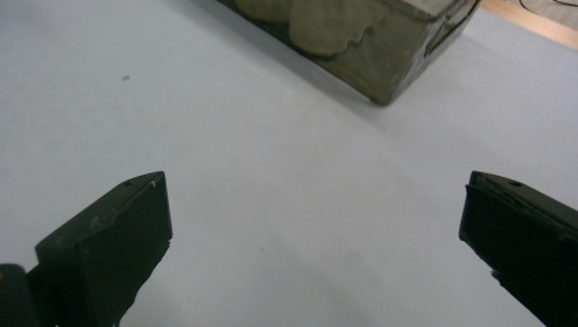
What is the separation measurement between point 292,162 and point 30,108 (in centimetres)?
19.7

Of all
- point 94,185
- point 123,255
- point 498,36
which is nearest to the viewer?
point 123,255

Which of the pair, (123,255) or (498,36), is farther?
(498,36)

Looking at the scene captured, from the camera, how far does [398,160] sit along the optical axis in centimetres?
21.1

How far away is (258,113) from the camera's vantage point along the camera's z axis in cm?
22.5

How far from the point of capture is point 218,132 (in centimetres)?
21.5

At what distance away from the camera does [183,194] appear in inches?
7.42

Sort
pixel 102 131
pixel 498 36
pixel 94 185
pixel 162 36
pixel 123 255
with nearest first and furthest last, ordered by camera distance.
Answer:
pixel 123 255 → pixel 94 185 → pixel 102 131 → pixel 162 36 → pixel 498 36

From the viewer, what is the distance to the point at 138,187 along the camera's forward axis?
77 millimetres

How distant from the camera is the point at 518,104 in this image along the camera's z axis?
0.246 m

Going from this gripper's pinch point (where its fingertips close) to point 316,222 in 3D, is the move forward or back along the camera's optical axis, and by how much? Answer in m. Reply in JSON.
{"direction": "forward", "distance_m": 0.072}

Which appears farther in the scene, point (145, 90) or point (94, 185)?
point (145, 90)

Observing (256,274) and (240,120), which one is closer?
(256,274)

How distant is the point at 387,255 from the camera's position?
0.578 ft

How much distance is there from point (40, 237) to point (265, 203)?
0.430ft

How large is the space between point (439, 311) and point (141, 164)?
0.664 feet

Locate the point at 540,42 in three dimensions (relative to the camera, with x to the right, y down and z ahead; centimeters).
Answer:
(25.0, -11.9, 29.1)

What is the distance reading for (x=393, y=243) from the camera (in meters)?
0.180

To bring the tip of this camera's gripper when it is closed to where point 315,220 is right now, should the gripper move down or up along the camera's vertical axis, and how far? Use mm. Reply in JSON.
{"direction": "down", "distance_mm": 29}

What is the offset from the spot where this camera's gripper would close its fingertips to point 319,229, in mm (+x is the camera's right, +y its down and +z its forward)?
(10, 34, 70)

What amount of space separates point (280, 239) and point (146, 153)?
10.9cm

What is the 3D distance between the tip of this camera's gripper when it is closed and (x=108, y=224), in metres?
0.069

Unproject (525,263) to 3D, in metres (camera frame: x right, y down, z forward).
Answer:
(0.056, 0.024, 0.070)

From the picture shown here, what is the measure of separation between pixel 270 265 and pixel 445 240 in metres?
0.109

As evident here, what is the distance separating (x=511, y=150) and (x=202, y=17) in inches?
11.37

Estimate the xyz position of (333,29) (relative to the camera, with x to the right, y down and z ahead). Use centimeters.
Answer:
(3.3, -9.8, 21.6)

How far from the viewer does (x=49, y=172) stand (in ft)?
0.627
